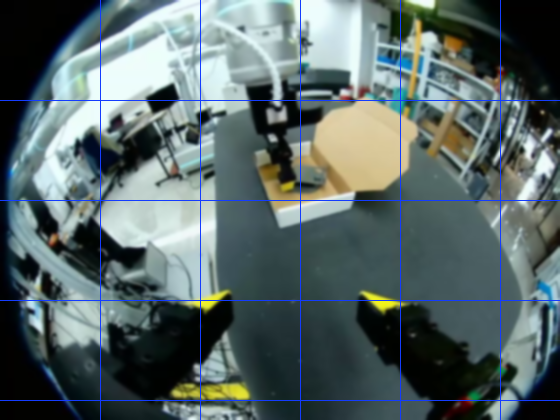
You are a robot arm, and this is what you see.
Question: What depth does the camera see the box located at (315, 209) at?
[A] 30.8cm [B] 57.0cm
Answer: [A]

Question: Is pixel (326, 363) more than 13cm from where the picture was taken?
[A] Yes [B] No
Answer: [A]

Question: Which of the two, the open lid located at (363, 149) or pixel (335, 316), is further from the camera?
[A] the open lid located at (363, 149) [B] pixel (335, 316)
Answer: [A]

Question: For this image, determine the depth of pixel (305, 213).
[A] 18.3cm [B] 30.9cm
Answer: [B]

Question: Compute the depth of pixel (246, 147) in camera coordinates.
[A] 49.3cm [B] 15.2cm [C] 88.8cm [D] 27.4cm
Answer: [A]

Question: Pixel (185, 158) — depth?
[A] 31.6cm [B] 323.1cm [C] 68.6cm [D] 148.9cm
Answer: [D]

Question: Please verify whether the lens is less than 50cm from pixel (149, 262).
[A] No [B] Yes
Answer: [A]

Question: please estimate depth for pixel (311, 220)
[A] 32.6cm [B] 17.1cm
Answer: [A]

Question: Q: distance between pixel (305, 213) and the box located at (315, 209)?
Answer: 1.8cm.

